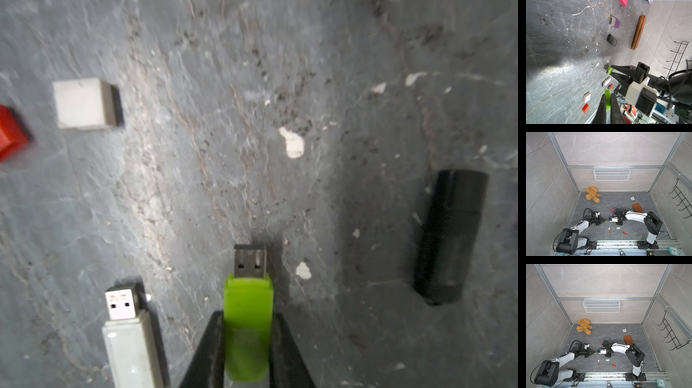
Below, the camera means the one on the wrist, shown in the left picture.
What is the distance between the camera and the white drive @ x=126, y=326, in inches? That's 4.0 in.
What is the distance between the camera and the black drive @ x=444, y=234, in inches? That's 3.6 in.
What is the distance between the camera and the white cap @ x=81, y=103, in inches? That's 3.4 in.
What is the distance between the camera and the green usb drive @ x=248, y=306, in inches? That's 3.4 in.
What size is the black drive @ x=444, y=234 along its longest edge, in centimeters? It's about 5.4 cm long.
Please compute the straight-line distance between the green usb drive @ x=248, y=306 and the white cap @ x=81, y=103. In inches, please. It comes to 3.7 in.
